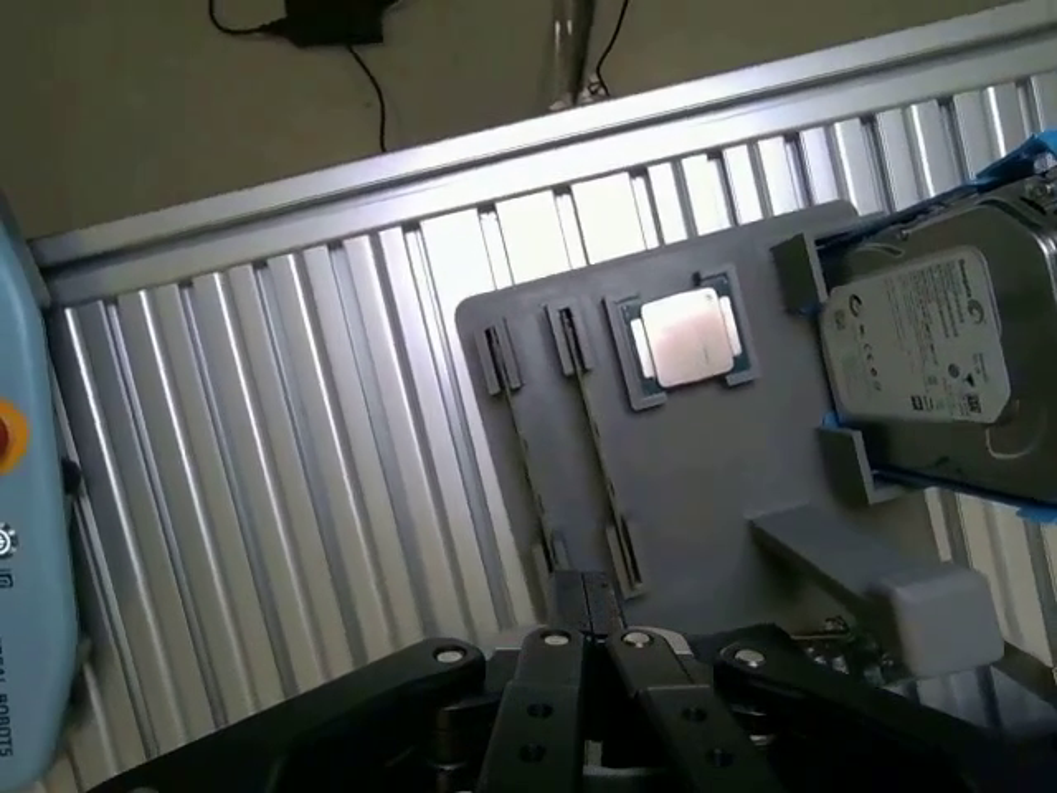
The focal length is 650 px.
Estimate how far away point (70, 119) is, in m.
1.20
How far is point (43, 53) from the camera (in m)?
1.20
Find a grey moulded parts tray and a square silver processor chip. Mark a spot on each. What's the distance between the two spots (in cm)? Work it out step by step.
Grey moulded parts tray: pixel (636, 479), depth ~ 32.5 cm
Square silver processor chip: pixel (687, 342), depth ~ 31.1 cm
Gap across the image ~ 7.1 cm
Depth gap = 32.5 - 31.1 = 1.4 cm
Straight-line distance = sqrt(gap across the image**2 + depth gap**2) = sqrt(7.1**2 + 1.4**2) = 7.2 cm
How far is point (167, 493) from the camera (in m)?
0.34
